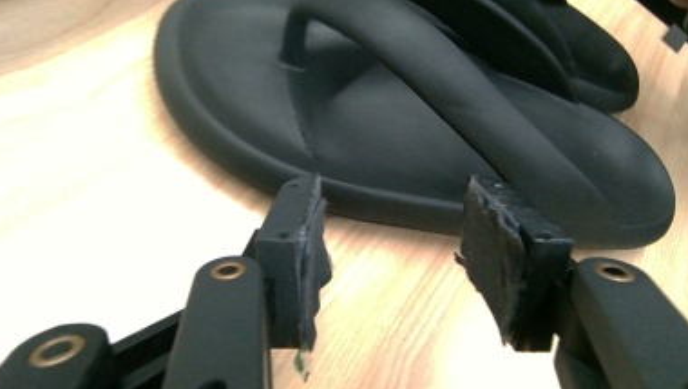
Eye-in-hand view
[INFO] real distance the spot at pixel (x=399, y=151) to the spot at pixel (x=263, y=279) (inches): 4.6
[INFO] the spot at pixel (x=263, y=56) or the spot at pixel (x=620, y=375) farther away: spot at pixel (x=263, y=56)
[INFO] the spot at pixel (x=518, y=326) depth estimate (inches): 3.2
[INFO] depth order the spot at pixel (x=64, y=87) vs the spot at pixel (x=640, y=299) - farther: spot at pixel (x=64, y=87)
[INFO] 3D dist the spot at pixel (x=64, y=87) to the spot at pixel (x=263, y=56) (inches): 3.2
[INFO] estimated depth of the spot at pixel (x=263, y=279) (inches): 2.8
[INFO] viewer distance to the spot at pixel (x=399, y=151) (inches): 6.8
